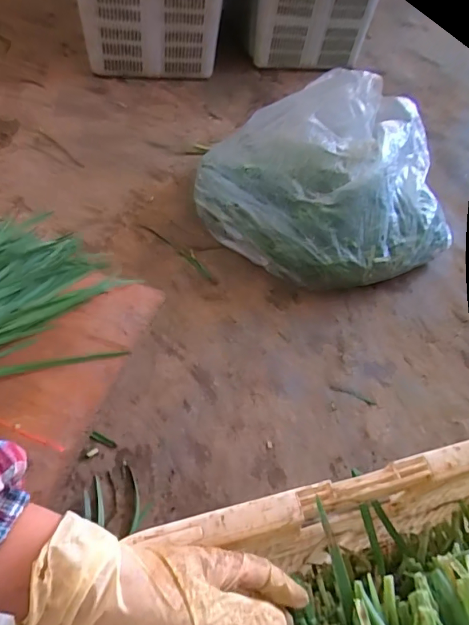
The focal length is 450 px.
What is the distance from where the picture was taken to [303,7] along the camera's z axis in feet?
4.295

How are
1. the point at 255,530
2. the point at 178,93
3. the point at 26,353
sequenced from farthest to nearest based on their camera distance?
the point at 178,93
the point at 26,353
the point at 255,530

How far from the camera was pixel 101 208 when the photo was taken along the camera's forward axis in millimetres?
1022

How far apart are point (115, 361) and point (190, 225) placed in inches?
21.14

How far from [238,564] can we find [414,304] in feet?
2.475

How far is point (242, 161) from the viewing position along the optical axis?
95.7cm

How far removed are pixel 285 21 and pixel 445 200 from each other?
714 millimetres

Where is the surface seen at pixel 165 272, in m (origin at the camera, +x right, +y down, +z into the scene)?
(-0.142, -0.083, 0.935)

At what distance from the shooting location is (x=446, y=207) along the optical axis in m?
1.224

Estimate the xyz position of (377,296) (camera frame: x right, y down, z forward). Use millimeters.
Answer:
(291, -32, 926)

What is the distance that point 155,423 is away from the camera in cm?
72.5

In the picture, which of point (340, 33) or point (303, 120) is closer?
point (303, 120)

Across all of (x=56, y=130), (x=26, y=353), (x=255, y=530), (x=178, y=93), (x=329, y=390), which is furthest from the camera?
(x=178, y=93)

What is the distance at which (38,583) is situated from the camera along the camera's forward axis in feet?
0.746

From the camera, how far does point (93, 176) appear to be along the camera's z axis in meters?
1.066

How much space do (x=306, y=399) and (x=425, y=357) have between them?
0.255 m

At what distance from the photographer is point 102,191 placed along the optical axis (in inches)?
40.82

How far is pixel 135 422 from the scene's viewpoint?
0.725 m

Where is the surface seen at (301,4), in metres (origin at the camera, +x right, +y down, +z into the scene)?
(0.192, -0.888, 1.308)

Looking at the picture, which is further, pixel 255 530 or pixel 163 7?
pixel 163 7

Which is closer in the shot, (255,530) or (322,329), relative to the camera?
(255,530)

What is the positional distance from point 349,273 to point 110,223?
51.5 centimetres

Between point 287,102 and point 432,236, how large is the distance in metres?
0.415
